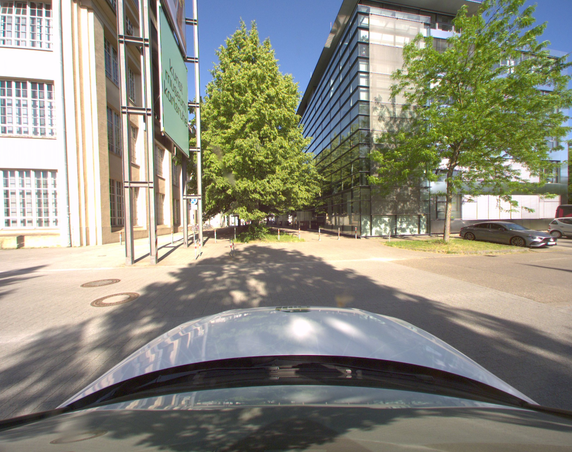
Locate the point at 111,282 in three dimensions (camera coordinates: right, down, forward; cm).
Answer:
(-469, 150, 563)

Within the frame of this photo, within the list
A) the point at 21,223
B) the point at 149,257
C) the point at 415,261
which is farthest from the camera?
the point at 21,223

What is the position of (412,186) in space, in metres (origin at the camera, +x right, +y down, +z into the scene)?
(9.34, -2.88, 16.36)

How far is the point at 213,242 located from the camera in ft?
49.5

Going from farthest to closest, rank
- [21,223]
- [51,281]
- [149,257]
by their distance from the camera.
[21,223], [149,257], [51,281]

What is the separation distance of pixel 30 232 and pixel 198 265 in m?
12.7

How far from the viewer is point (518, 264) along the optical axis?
787cm

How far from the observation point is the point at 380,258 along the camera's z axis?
9.83 metres

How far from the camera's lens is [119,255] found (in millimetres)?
10207

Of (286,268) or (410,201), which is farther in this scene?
(410,201)

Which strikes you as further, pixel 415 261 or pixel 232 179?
pixel 232 179

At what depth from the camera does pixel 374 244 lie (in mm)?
13240

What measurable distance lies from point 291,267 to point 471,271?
231 inches

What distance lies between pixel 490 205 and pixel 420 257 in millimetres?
15675

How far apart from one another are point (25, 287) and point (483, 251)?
17.2 metres

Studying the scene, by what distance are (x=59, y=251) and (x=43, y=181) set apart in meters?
5.13

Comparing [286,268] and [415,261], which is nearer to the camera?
[286,268]

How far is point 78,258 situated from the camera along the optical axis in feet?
31.3

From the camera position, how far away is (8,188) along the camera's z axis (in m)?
13.1

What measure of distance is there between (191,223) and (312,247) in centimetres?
3144

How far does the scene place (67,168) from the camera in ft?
42.1

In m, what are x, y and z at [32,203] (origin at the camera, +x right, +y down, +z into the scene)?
(-16.13, -1.30, 13.38)

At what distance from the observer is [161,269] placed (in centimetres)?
746
